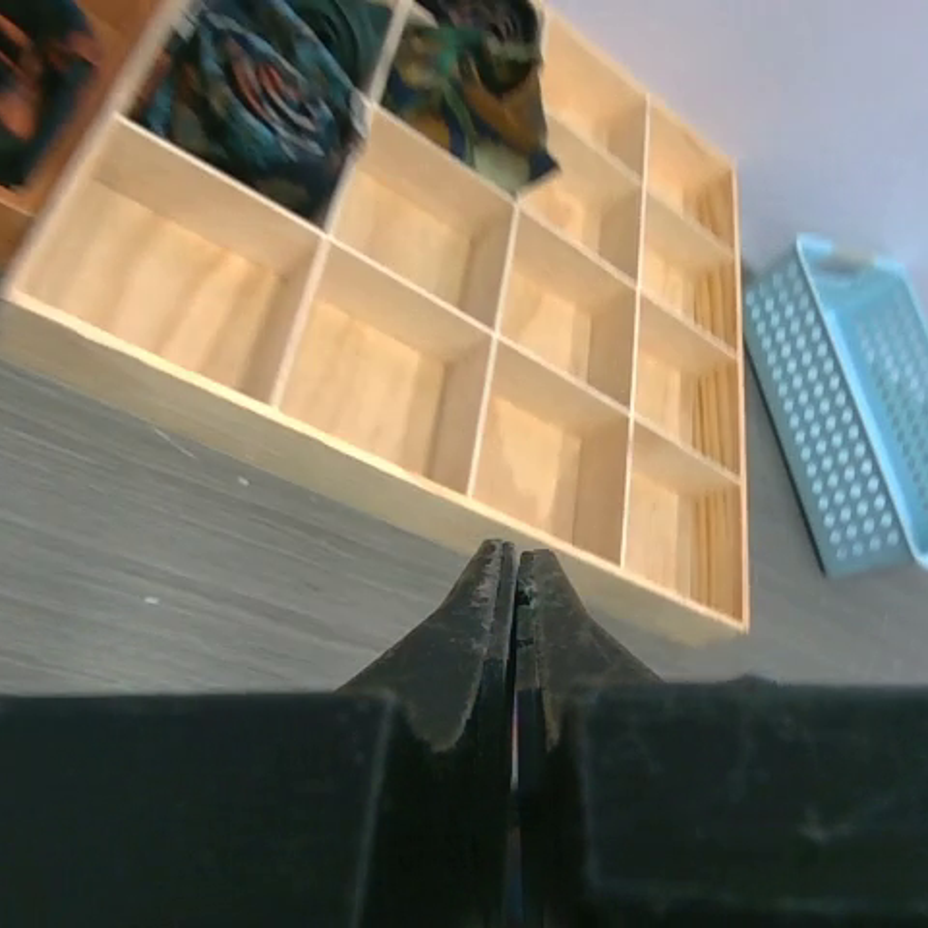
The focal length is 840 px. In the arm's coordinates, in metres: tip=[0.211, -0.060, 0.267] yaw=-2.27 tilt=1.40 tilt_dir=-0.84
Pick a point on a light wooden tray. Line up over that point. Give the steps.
Light wooden tray: at (461, 356)
Spot straight below the gripper: (115, 752)
Gap right in the picture ≈ 0.138 m
Gap up in the picture ≈ 0.235 m
Picture right, in the arm's axes = (cos(yaw), sin(yaw)) = (cos(-2.27), sin(-2.27)) = (-0.644, -0.765)
Picture up, in the arm's axes = (-sin(yaw), cos(yaw)) = (0.765, -0.644)
Move = gap right × picture right + gap up × picture up = 0.138 × (-0.644, -0.765) + 0.235 × (0.765, -0.644) = (0.091, -0.257) m
Target = tip + move = (0.211, -0.060) + (0.091, -0.257) = (0.302, -0.317) m
Distance to move = √(0.091² + (-0.257)²) = 0.273 m
Lined up to begin with (within 0.02 m)? 0.273 ≥ 0.02, so no
